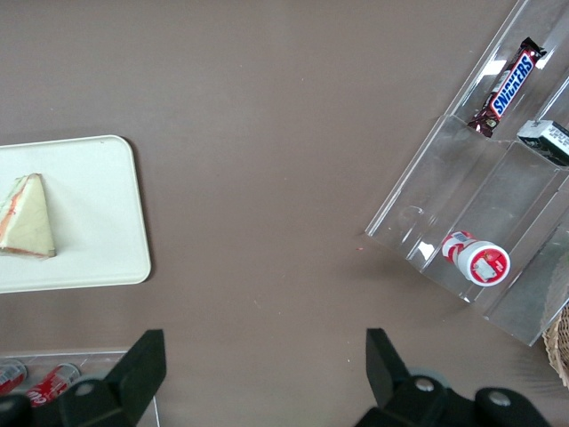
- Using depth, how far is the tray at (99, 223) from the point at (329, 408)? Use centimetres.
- About 53.5 centimetres, straight-line.
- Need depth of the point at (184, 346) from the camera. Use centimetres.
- Its depth is about 65.7 centimetres.
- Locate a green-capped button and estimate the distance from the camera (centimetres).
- I don't see the green-capped button anywhere in the frame.
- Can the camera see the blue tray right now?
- no
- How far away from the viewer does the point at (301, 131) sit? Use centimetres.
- I'd say 57.4 centimetres.
